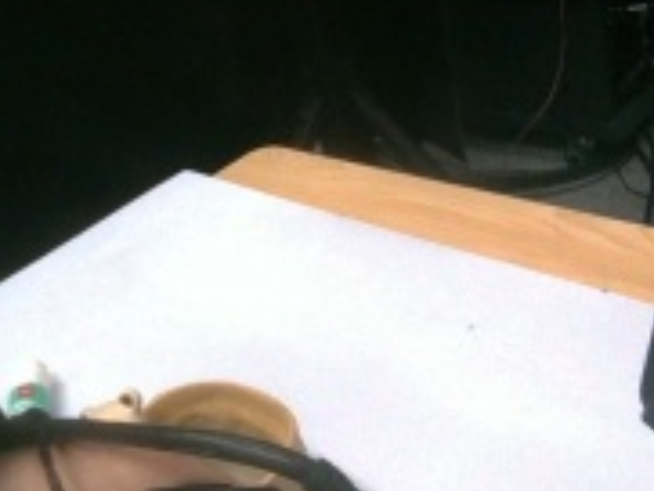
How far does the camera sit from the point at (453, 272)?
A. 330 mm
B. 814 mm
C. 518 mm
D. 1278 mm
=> C. 518 mm
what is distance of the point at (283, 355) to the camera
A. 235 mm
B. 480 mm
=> B. 480 mm
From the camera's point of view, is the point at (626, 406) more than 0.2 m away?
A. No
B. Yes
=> B. Yes
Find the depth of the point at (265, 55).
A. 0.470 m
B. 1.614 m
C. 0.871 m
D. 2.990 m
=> B. 1.614 m
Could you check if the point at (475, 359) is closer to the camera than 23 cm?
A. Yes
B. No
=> B. No
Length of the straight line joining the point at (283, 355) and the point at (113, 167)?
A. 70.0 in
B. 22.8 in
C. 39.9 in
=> C. 39.9 in
